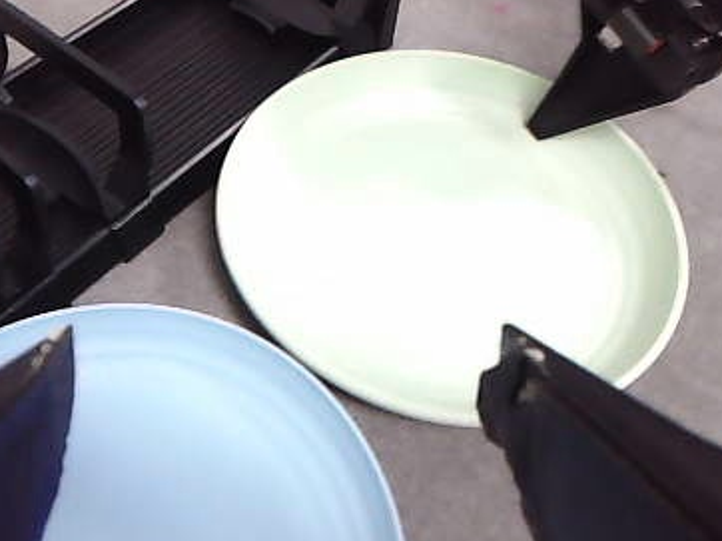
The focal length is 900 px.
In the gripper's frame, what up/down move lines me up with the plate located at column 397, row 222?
9.1 cm down
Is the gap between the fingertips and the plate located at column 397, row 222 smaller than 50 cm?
Yes
